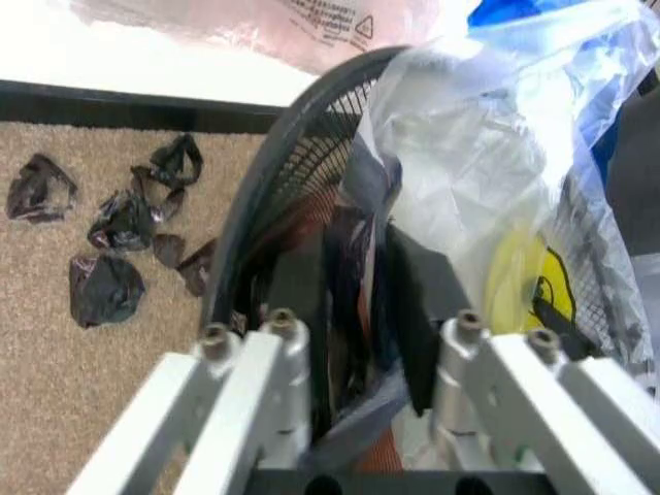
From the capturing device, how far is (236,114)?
48.9 centimetres

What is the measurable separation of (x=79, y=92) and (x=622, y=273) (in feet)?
1.69

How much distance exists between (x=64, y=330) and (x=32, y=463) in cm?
9.9

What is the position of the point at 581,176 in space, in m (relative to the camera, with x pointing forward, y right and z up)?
(0.196, 0.149, 0.031)

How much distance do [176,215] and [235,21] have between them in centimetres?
23.3

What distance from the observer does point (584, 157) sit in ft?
0.64

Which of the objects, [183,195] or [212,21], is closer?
[212,21]

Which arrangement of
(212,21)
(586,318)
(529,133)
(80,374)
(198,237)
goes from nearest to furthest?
(529,133)
(586,318)
(212,21)
(80,374)
(198,237)

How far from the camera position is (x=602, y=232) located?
194 millimetres

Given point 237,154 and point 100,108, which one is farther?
point 237,154

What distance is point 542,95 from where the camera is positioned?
0.17 metres

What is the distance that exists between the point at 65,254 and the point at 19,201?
64 mm

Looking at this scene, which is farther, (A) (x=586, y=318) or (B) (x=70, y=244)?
(B) (x=70, y=244)

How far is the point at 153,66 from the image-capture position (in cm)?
38.4

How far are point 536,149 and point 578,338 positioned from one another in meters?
0.10

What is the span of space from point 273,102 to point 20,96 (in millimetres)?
291

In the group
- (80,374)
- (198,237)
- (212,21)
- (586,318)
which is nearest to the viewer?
(586,318)

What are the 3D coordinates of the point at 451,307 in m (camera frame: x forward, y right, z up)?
(0.095, 0.035, -0.013)

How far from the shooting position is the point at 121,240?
1.358 ft

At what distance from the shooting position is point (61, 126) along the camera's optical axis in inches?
16.23

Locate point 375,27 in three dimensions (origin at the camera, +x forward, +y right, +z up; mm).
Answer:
(322, 46, 159)

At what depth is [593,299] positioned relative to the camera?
0.20m

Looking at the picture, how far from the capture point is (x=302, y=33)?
12.34 inches
